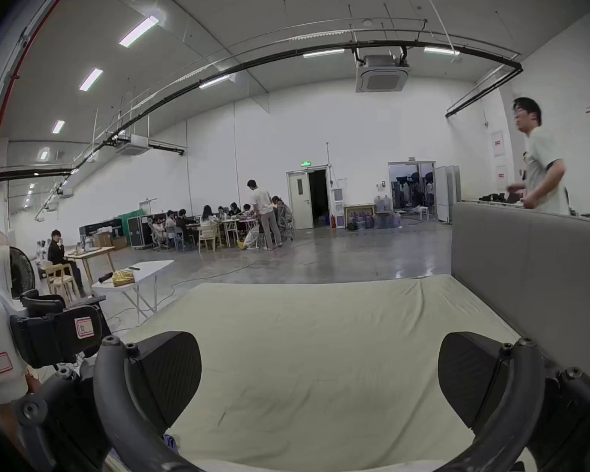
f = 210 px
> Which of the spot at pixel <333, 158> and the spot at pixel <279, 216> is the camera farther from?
the spot at pixel <333, 158>
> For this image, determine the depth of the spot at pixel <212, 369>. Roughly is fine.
71 cm
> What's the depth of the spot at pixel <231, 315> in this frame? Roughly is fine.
115 cm
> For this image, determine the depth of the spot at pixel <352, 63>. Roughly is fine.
483 cm
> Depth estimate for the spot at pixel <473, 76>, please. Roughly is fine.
400 cm
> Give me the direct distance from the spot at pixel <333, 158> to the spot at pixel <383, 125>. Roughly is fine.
199 cm
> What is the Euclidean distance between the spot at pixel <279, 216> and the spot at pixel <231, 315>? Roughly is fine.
436 cm
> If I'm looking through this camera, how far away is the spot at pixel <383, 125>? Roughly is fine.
582 cm
